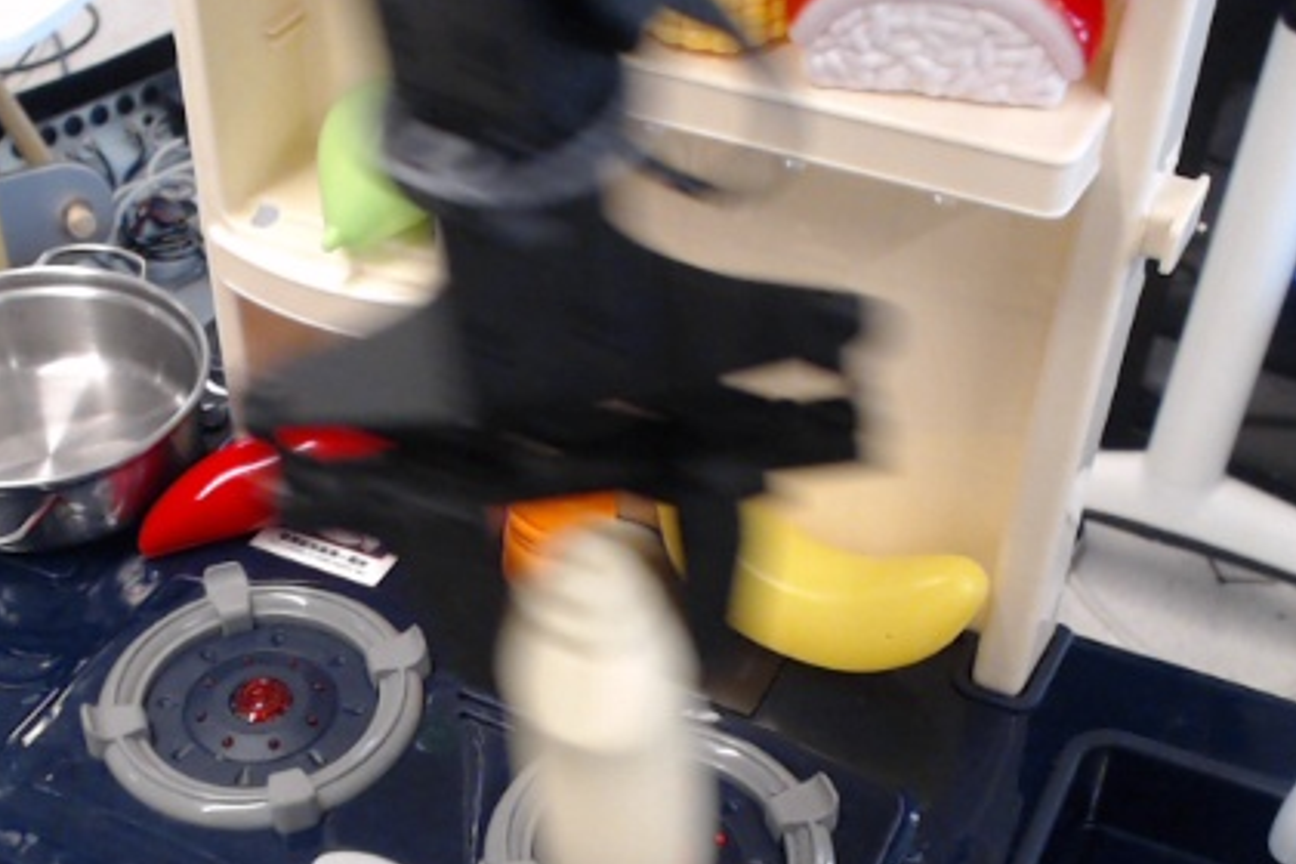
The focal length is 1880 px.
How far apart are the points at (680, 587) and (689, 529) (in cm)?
1.5
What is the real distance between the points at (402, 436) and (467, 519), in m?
0.033
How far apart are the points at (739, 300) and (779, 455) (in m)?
0.028
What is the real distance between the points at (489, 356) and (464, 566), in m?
0.043
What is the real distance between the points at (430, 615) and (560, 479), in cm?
3.3
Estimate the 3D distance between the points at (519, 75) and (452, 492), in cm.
8.1
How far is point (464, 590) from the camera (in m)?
0.319
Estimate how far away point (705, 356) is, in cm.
29.2
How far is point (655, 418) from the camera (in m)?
0.310
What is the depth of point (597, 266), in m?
0.273
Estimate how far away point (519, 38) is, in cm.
23.9
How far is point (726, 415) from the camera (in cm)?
30.3
